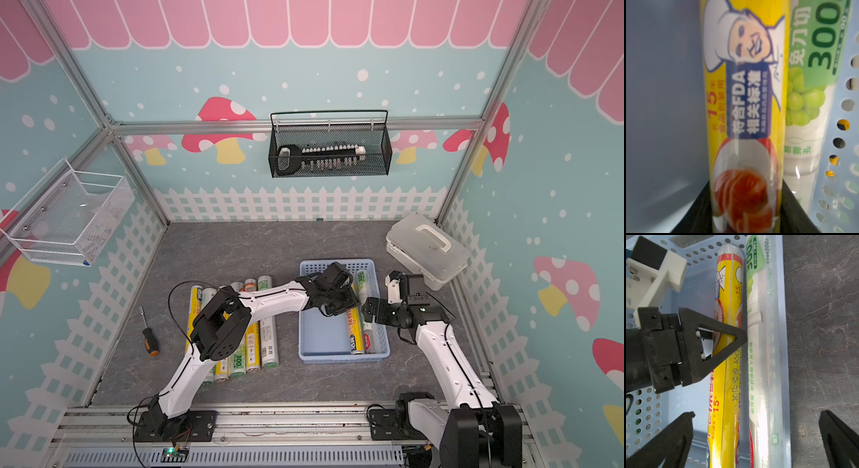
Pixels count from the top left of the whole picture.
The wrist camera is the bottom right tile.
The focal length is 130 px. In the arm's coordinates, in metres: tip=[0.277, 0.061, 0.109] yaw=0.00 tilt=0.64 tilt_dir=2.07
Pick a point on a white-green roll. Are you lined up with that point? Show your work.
White-green roll: at (759, 366)
Spot straight below the gripper: (773, 399)
Gap right in the image ≈ -0.016 m
Gap up in the image ≈ 0.036 m
Image right, in the arm's axes = (cos(yaw), sin(yaw)) = (cos(0.00), sin(0.00)) = (1.000, 0.000)
Image up, in the arm's axes = (-sin(yaw), cos(yaw)) = (0.000, 1.000)
Move = gap right × image right + gap up × image up = -0.016 × (1.000, 0.000) + 0.036 × (0.000, 1.000) = (-0.016, 0.036) m
Goal = tip + move = (0.277, 0.061) + (-0.016, 0.036) = (0.261, 0.097) m
Distance to move = √((-0.016)² + 0.036²) = 0.039 m
Lined up (within 0.02 m)? 0.039 ≥ 0.02, so no
